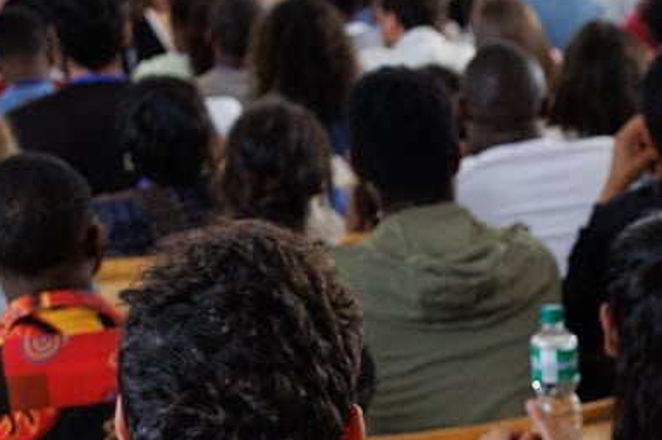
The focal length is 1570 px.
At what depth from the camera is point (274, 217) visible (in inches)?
127

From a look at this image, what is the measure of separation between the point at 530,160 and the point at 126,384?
2.65m

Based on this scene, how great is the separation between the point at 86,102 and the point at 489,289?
1.76 metres

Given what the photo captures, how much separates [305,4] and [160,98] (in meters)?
1.13

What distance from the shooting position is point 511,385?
302cm

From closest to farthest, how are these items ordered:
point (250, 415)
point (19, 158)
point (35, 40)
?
1. point (250, 415)
2. point (19, 158)
3. point (35, 40)

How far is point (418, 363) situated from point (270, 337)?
1.75 meters

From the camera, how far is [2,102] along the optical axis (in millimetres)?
4574

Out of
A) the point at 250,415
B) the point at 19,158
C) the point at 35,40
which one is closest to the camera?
the point at 250,415

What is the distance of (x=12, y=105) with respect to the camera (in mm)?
4553

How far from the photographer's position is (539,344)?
291 centimetres

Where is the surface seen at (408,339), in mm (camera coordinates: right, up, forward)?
(148, -227, 2981)

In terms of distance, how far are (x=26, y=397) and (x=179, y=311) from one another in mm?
1202

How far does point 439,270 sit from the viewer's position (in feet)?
9.56

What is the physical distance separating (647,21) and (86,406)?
3.09 m

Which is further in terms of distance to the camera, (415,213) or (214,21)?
(214,21)

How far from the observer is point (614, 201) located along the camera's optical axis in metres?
3.30

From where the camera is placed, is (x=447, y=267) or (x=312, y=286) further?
(x=447, y=267)

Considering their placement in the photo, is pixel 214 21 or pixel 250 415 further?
pixel 214 21

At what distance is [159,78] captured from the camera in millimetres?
3696

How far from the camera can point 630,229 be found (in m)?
2.50

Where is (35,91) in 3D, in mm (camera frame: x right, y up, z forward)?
(-862, 374, 4598)

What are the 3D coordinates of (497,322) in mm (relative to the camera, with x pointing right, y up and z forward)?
(322, -198, 3018)
